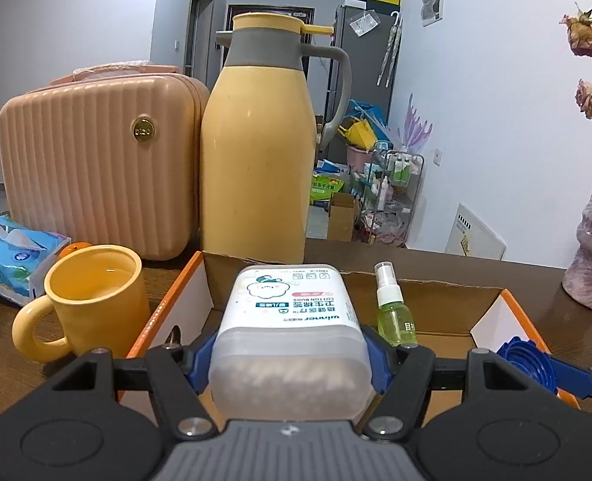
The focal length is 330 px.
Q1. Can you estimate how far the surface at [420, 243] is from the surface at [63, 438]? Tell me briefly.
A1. Roughly 1.9 meters.

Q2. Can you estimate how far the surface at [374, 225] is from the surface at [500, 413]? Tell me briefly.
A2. Roughly 2.1 meters.

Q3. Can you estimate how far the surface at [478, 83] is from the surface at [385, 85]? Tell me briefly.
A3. Roughly 1.5 meters.

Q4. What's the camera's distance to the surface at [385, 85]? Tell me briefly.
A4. 2.6 meters.

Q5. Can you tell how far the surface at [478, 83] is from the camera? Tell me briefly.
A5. 1.2 meters or so.

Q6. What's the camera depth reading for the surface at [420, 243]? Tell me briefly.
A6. I'd say 1.8 meters.

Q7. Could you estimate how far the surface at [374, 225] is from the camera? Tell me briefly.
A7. About 2.1 meters.

